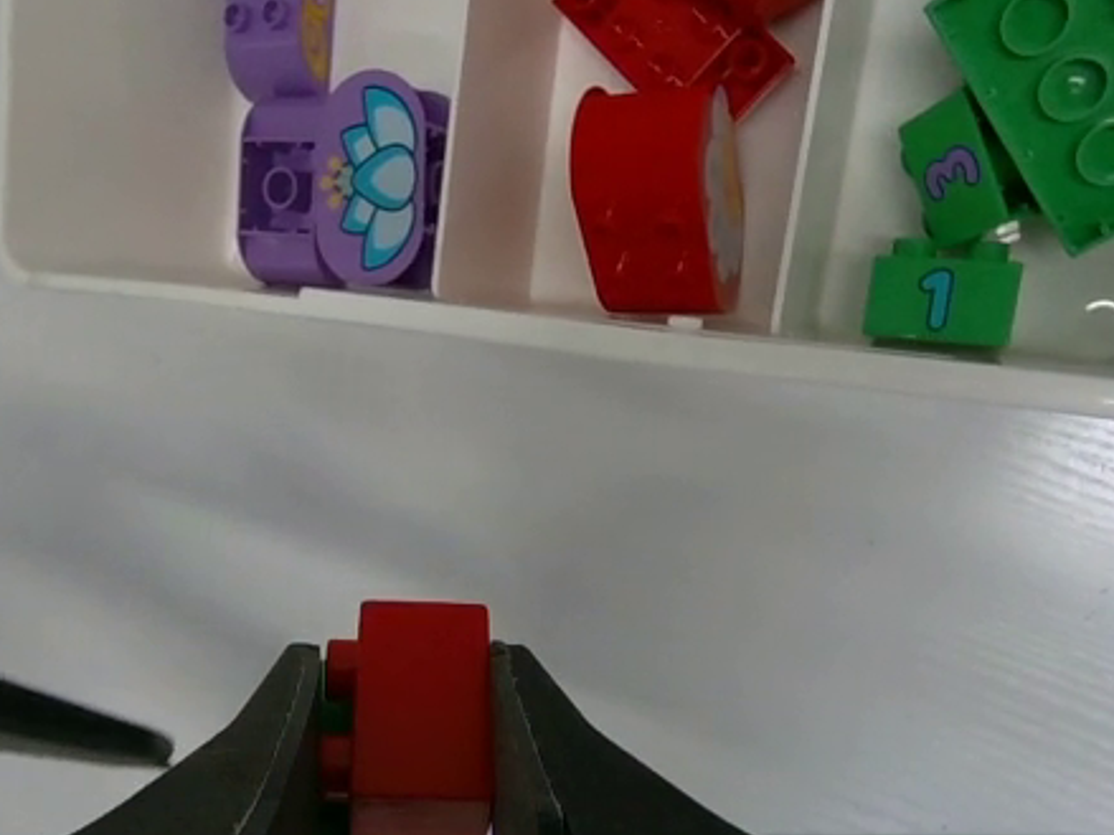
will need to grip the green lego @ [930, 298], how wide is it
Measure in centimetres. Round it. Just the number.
2

